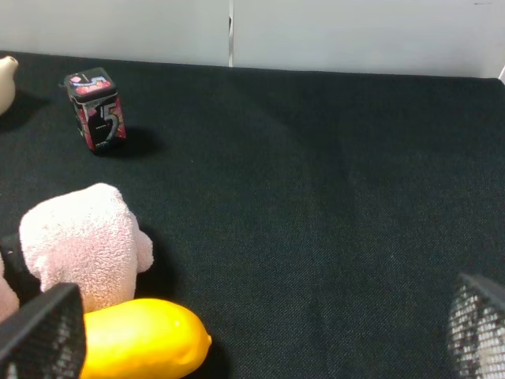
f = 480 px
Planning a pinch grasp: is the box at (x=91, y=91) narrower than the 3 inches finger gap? yep
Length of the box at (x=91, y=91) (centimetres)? 8.3 centimetres
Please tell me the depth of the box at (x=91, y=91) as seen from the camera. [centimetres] 47.7 centimetres
